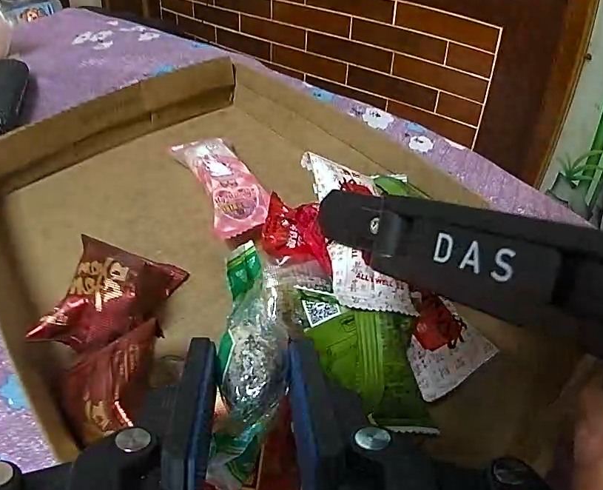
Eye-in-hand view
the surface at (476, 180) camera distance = 26.9 centimetres
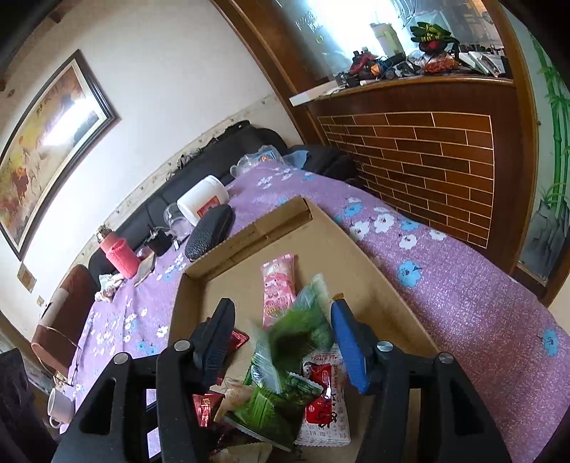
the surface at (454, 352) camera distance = 9.8 centimetres
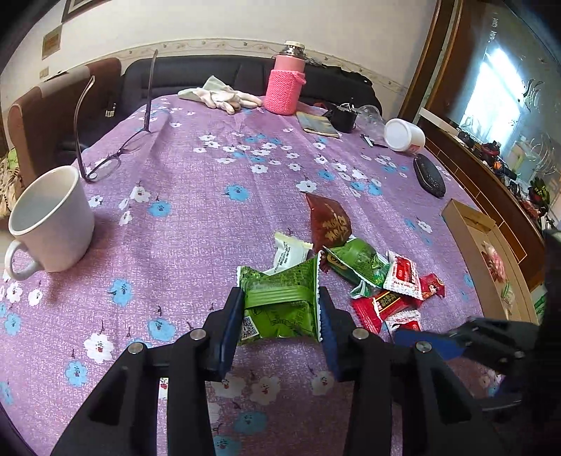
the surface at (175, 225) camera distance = 18.4 centimetres
